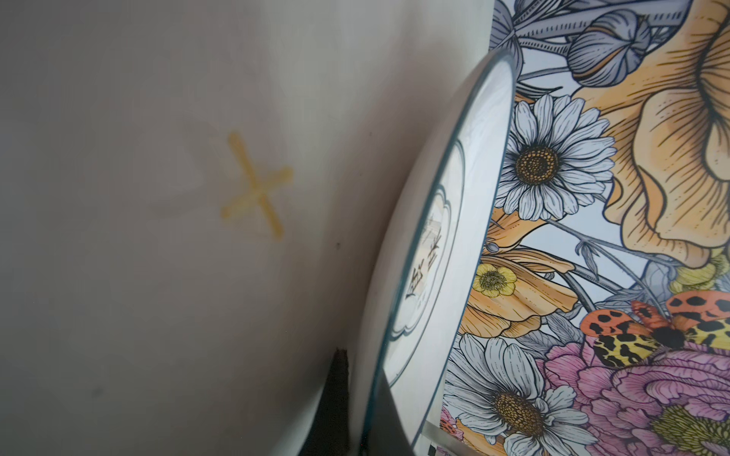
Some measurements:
From the camera, how far is the spot at pixel (635, 155)? No need to be exact. Reply in plain English.
Answer:
23cm or so.
What's the additional depth of the spot at pixel (587, 424) compared with the spot at pixel (583, 25)? No need to be exact. Reply in plain English.
Answer:
About 19cm further away.
Say which is more distant from the camera: the spot at pixel (521, 303) or the spot at pixel (546, 28). Reply in plain English.
Answer:
That's the spot at pixel (521, 303).
Is it the case that the spot at pixel (619, 171) lies farther from the camera than the spot at pixel (299, 364)?
Answer:
Yep.
What's the 3D distance the spot at pixel (619, 171) to the spot at pixel (546, 28)? No need to be exact. Reply in plain English.
Answer:
I'd say 14cm.
Estimate, in the real 3D scene, the distance from the spot at pixel (521, 303) to the spot at pixel (635, 155). No need to be exact. Reply in plain English.
Answer:
It's about 21cm.
